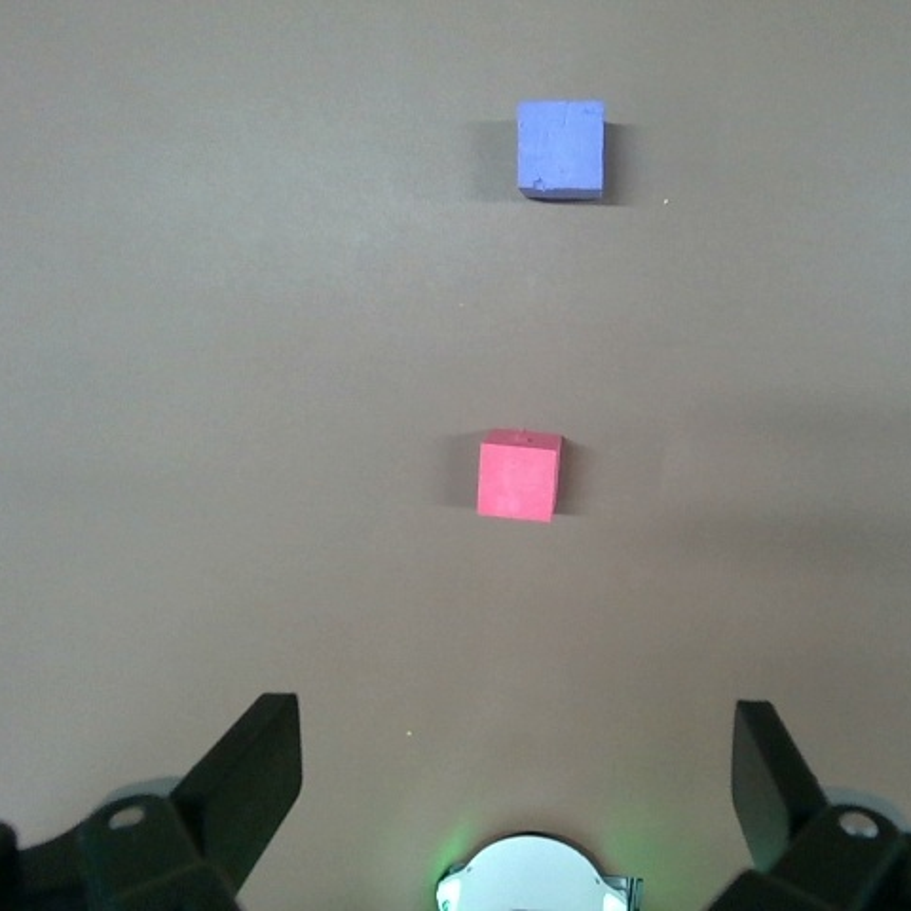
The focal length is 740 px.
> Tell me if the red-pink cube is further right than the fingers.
No.
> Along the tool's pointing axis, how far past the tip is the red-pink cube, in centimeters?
41.7 cm.
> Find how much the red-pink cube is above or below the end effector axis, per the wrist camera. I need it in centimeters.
2.4 cm up.
